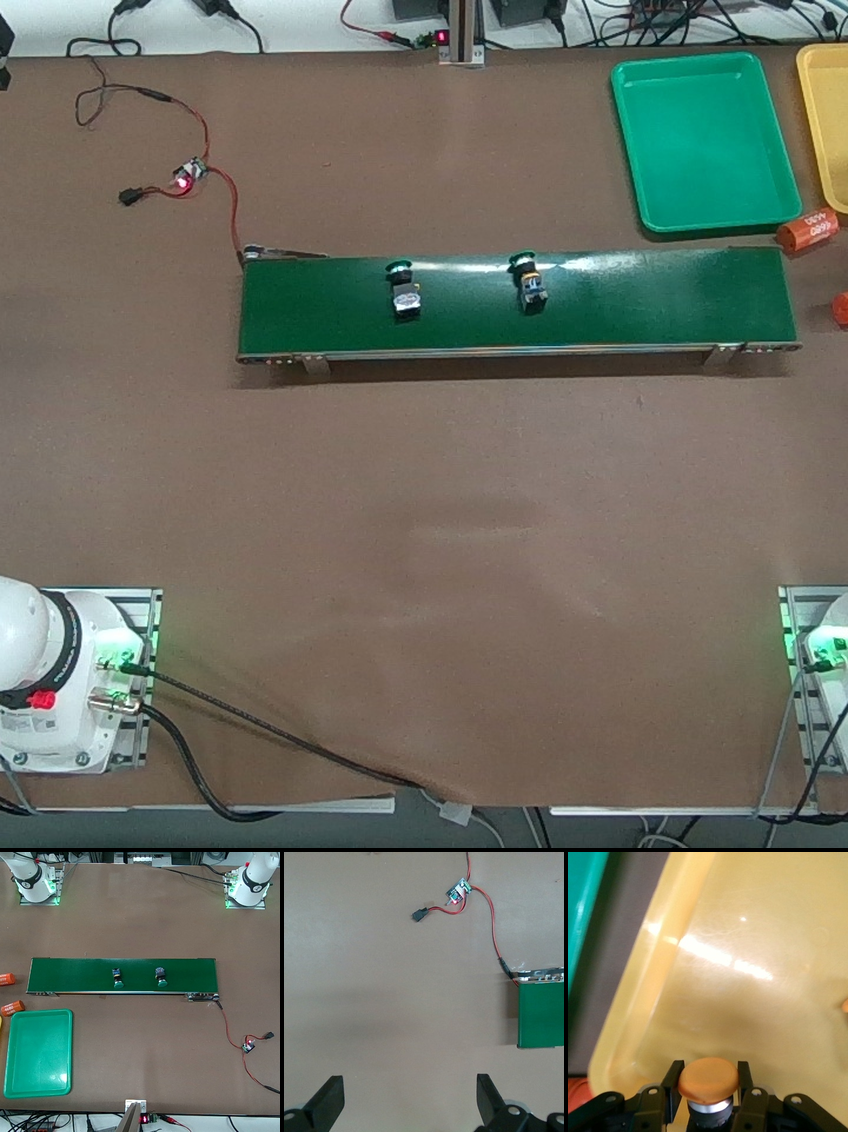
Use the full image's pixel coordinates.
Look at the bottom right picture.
distant one of the point at [747, 958], the yellow-orange capped button at pixel [708, 1078] = The point at [747, 958]
the point at [670, 1019] camera range = 19.8 cm
spatial distance the point at [730, 1025] to the yellow-orange capped button at pixel [708, 1078] = 6.9 cm
estimated depth of the point at [730, 1025] = 19.4 cm
spatial distance the point at [777, 1026] to the point at [733, 917] = 10.0 cm
distance from the point at [637, 926] to the point at [747, 958] = 9.8 cm
range to the point at [733, 917] = 18.9 cm
the point at [777, 1026] camera distance = 19.1 cm
